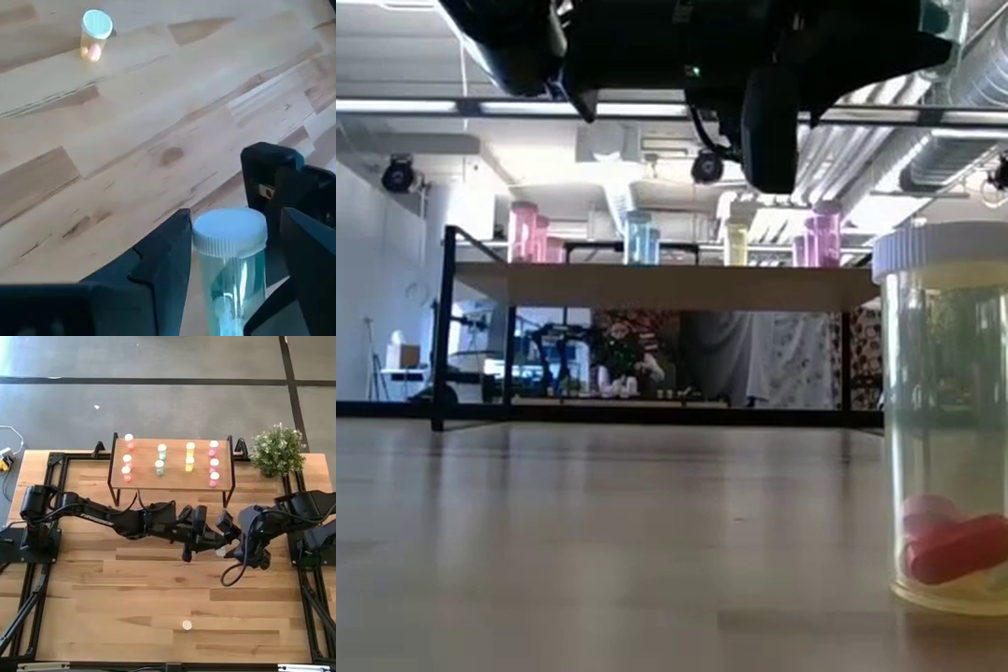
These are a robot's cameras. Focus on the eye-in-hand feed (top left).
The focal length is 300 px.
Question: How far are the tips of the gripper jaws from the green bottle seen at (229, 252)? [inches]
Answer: 0.5

